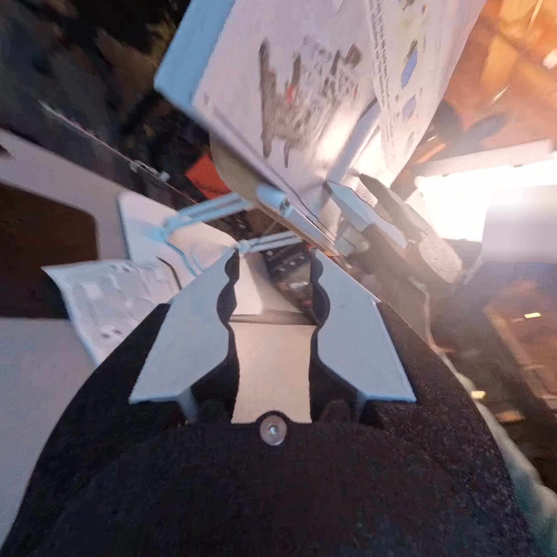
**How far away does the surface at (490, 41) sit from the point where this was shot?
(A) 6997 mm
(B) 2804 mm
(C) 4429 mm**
(B)

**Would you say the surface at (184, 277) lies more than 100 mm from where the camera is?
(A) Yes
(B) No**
(A)

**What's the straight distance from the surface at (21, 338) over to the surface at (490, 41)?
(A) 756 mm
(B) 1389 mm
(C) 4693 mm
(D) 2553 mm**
(C)

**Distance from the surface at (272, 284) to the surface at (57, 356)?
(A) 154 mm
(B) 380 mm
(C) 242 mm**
(B)

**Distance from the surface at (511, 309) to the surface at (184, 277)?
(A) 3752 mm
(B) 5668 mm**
(B)

